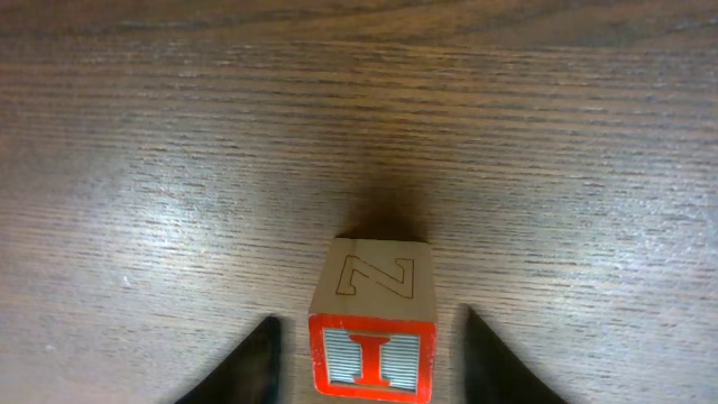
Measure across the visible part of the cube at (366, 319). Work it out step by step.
Physical size: about 2.9 cm
Edge pixels: (308, 316), (435, 323)
Apparent size = sqrt((435 - 308)^2 + (323 - 316)^2) = 127 px
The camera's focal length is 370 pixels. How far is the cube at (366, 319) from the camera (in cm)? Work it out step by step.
Depth = focal length * physical size / apparent size = 370 * 2.9 / 127 = 8.4 cm
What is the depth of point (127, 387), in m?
0.165
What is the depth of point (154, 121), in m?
0.100
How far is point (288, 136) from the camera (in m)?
0.097
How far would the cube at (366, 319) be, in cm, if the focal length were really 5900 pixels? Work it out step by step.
Depth = focal length * physical size / apparent size = 5900 * 2.9 / 127 = 134.7 cm
